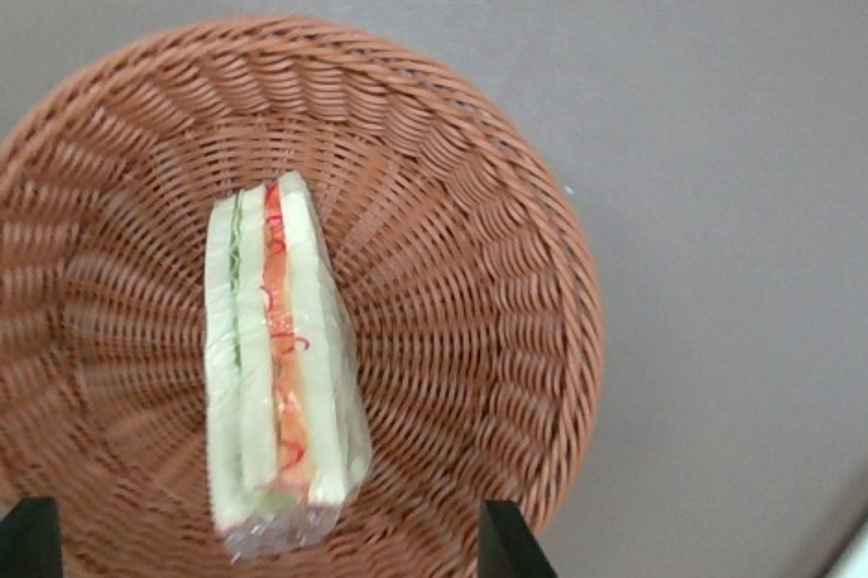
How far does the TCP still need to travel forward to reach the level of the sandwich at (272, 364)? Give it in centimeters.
10.7 centimeters.
